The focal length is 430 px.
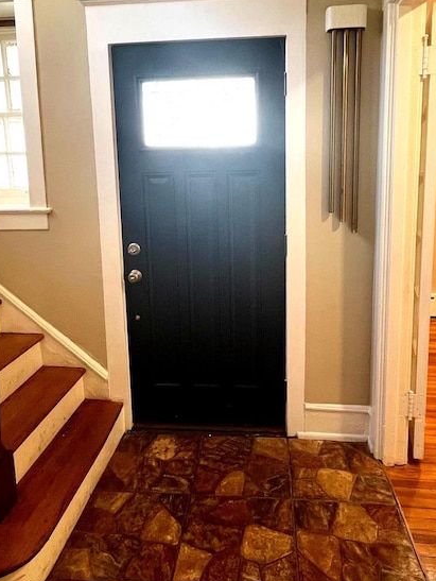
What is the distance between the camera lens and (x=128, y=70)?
2172 mm

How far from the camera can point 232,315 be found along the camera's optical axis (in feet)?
8.08

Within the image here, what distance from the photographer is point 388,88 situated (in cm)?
186

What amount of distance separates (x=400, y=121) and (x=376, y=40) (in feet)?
1.48

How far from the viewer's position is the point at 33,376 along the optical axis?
250cm

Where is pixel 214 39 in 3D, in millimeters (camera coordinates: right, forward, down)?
(-15, 2066, -1264)

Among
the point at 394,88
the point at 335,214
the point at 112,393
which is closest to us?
the point at 394,88

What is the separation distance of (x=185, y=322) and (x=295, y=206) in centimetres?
90

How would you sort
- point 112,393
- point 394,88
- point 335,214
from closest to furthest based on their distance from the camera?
1. point 394,88
2. point 335,214
3. point 112,393

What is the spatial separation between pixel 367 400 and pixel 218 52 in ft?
6.59

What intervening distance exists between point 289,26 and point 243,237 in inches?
42.3

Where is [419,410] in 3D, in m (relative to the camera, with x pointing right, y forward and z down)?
(1.00, 2.21, 0.58)

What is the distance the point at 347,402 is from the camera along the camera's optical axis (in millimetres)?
2443

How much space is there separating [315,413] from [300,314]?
1.88 feet

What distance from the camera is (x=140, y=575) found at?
5.68 ft

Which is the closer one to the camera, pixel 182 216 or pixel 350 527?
pixel 350 527

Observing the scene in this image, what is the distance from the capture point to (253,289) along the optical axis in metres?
2.40

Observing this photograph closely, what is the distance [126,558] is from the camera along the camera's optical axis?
1806 millimetres

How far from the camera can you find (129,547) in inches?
72.9

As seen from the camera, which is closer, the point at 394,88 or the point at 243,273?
the point at 394,88

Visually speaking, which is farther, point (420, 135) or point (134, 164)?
point (134, 164)

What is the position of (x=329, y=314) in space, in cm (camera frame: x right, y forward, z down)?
(60, 234, 12)

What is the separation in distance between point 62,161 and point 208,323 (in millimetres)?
1201
